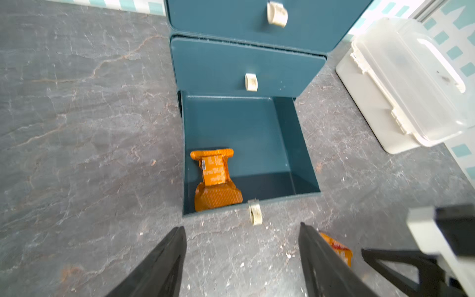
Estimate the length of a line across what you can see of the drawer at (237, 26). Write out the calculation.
Real size ≈ 18.5 cm
Edges: (171, 26), (350, 26)
Apparent size = 350 - 171 = 179 px
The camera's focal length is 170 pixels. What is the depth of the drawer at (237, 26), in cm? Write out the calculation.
Depth = focal length · real size / apparent size = 170 · 18.5 / 179 = 17.6 cm
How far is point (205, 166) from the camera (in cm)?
24.7
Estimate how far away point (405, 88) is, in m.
0.33
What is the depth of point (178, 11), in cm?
14.2
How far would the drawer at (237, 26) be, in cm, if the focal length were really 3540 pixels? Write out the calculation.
Depth = focal length · real size / apparent size = 3540 · 18.5 / 179 = 365.9 cm
